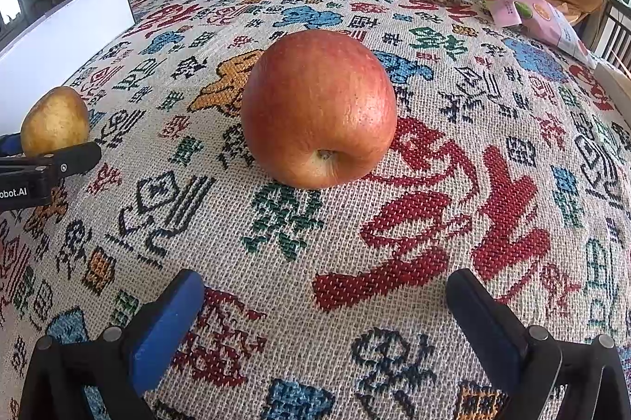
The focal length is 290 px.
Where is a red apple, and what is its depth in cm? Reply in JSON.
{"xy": [319, 107], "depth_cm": 9.2}
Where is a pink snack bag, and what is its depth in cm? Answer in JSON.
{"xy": [533, 14], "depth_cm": 24.7}
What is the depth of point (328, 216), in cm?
12.7
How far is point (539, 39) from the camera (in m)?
0.275
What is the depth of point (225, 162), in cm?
14.7
